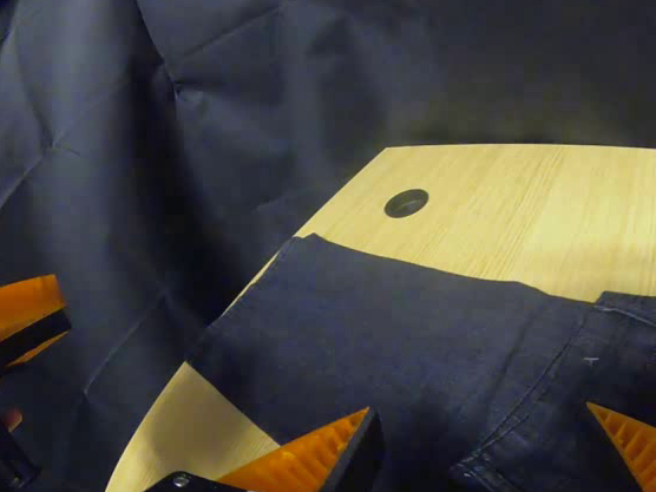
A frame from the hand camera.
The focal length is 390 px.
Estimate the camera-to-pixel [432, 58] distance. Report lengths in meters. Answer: 0.403
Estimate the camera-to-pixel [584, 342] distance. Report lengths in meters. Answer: 0.159
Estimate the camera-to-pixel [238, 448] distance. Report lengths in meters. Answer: 0.268
